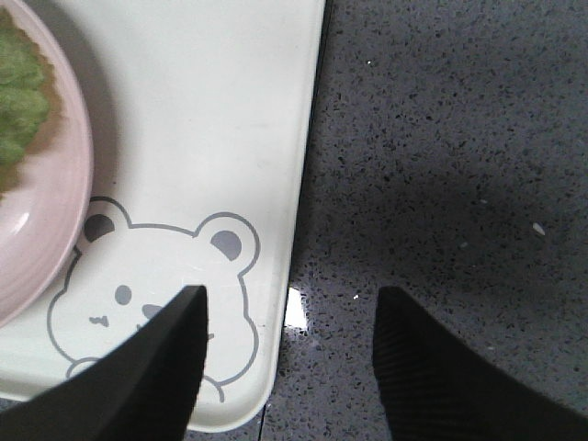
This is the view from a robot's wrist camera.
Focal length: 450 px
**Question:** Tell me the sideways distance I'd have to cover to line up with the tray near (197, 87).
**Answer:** left 49mm

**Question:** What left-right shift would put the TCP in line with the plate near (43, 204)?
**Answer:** left 131mm

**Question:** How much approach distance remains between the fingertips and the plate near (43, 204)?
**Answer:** 126mm

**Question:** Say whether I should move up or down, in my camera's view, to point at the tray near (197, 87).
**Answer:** up

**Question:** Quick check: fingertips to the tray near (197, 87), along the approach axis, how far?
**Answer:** 141mm

